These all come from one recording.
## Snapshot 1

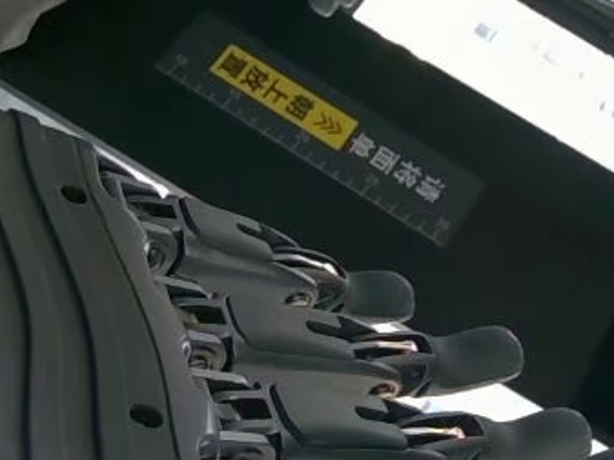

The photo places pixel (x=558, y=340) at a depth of 0.407 metres.
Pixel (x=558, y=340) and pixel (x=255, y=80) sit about 0.223 metres from each other.
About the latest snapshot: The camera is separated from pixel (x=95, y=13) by 0.473 metres.
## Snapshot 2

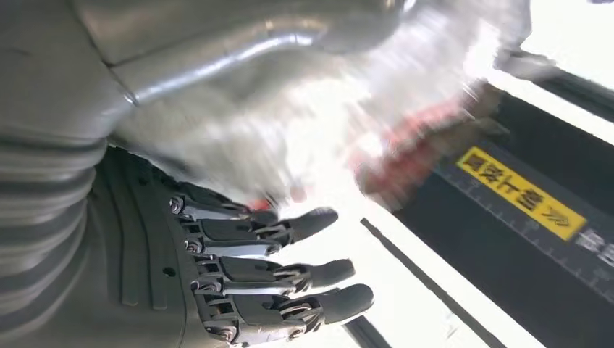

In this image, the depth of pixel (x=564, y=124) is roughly 0.228 metres.
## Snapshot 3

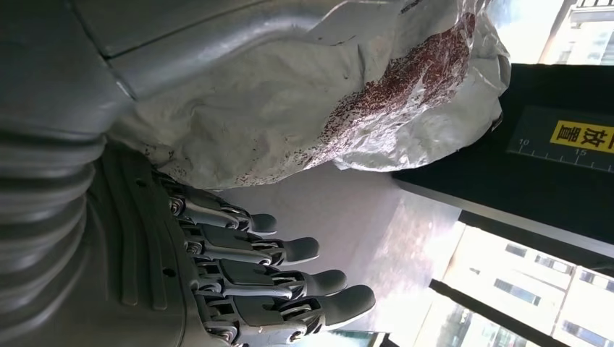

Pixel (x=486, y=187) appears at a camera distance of 0.260 metres.
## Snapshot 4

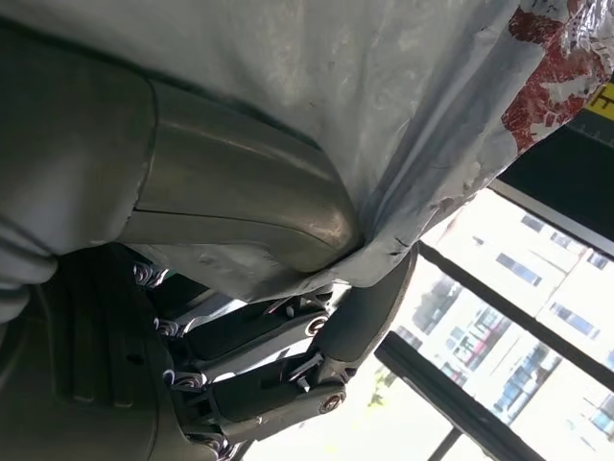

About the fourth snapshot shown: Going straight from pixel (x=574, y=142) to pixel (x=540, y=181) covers 0.031 metres.
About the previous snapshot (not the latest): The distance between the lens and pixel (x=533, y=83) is 0.268 metres.
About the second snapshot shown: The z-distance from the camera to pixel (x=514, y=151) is 0.236 metres.
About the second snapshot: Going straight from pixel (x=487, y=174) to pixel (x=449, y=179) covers 0.027 metres.
